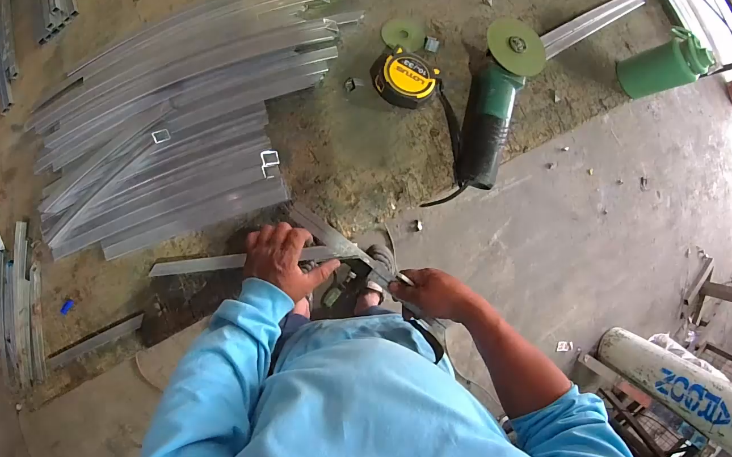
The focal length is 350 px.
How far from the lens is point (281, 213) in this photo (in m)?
0.52

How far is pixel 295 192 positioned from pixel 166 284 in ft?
0.86

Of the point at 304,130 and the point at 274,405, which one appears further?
the point at 304,130

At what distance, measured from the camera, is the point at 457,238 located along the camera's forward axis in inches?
50.75

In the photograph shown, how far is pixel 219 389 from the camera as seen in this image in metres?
0.32

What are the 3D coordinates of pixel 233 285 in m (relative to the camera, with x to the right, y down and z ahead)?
(-0.210, 0.089, 0.521)

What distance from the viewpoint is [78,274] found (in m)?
0.48

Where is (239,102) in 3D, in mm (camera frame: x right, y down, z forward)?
(-189, -199, 492)

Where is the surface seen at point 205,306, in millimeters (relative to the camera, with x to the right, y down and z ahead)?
(-259, 124, 513)

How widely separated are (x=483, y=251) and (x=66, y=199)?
4.322ft

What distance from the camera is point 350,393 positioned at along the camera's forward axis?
293 mm

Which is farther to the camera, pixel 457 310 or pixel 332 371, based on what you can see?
pixel 457 310

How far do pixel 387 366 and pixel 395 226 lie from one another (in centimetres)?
96.6

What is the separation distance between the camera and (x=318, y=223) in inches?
20.57

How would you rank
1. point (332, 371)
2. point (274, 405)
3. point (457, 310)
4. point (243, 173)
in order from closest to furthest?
1. point (274, 405)
2. point (332, 371)
3. point (457, 310)
4. point (243, 173)

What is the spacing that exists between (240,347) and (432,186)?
1.199 ft

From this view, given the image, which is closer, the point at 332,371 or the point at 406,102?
the point at 332,371

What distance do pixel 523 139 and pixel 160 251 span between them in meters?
0.64

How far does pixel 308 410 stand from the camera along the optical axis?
0.902 ft

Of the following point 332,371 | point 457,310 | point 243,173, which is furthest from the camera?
point 243,173

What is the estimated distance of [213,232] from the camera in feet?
1.67

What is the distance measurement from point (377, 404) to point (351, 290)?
90.8 centimetres

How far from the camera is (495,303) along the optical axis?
1339 millimetres
